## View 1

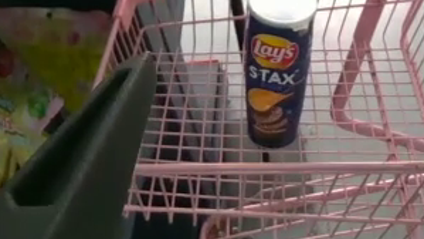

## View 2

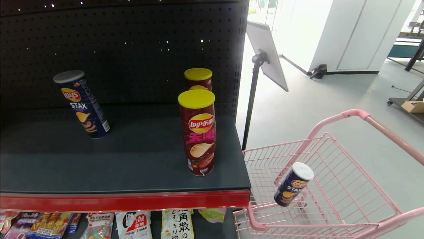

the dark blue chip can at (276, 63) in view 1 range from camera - 16.4 in
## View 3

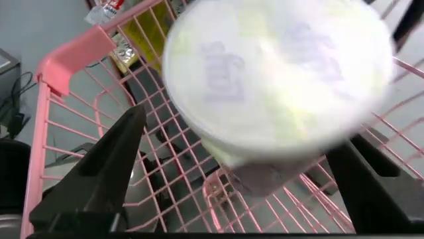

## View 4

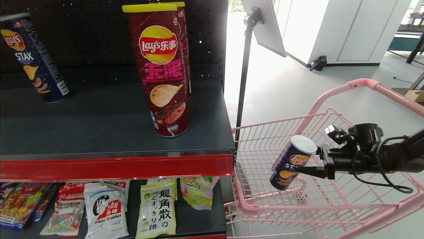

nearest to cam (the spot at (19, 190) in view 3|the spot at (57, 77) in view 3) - the spot at (57, 77) in view 3
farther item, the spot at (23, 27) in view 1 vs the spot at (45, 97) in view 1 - the spot at (23, 27) in view 1
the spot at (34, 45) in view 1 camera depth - 23.8 in
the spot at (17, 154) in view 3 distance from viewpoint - 17.4 in
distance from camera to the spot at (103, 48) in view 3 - 9.8 in
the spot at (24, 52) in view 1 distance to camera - 24.1 in
